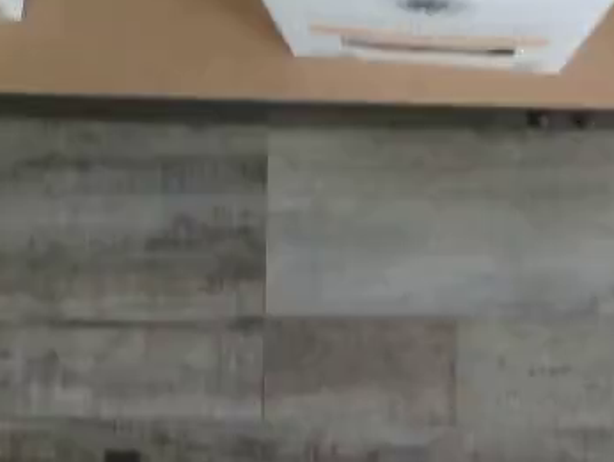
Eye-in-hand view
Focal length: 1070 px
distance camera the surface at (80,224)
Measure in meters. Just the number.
0.558
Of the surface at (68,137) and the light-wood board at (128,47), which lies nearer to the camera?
light-wood board at (128,47)
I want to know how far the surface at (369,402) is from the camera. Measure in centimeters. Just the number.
53.8
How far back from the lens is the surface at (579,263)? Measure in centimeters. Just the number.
53.1
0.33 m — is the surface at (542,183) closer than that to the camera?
nope
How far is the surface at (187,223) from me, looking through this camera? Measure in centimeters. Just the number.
55.2
